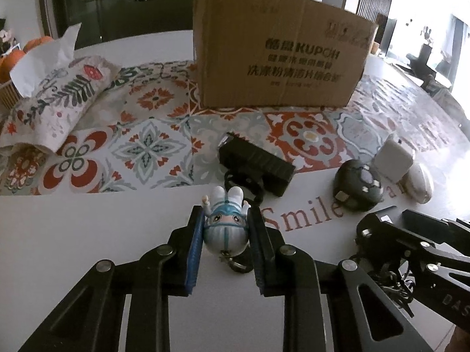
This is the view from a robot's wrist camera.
How far off is the brown cardboard box from whoever took this picture? In mm, please. Answer: Somewhere near 193 millimeters.
How far off is the small pale pig-shaped figurine from whoever took this picture? In mm, please. Answer: Somewhere near 102 millimeters.
How far should the jaws open to grab the small pale pig-shaped figurine? In mm, please. Answer: 22 millimeters, roughly.
